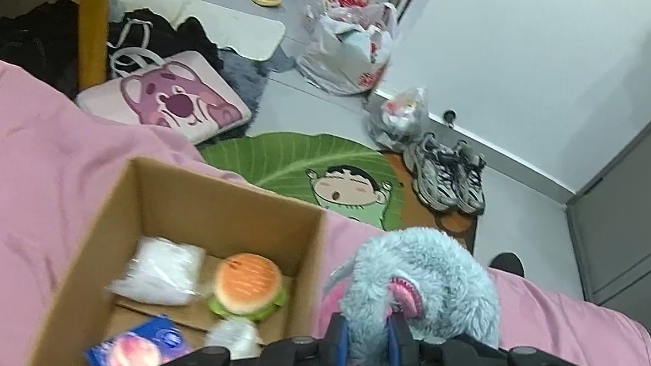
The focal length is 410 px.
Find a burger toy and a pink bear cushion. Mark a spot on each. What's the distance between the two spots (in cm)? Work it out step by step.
Burger toy: at (248, 283), depth ~ 29.0 cm
Pink bear cushion: at (169, 107), depth ~ 85.3 cm
Offset in the image plane ~ 49.5 cm
Depth offset = 85.3 - 29.0 = 56.3 cm
Total distance = sqrt(offset in the image plane**2 + depth offset**2) = sqrt(49.5**2 + 56.3**2) = 75.0 cm
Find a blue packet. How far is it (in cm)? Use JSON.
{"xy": [137, 350], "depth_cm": 23.9}
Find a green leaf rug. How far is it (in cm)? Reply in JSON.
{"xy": [312, 171], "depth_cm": 106.8}
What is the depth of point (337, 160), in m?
1.13
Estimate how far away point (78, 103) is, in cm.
74.7
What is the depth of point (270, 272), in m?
0.30
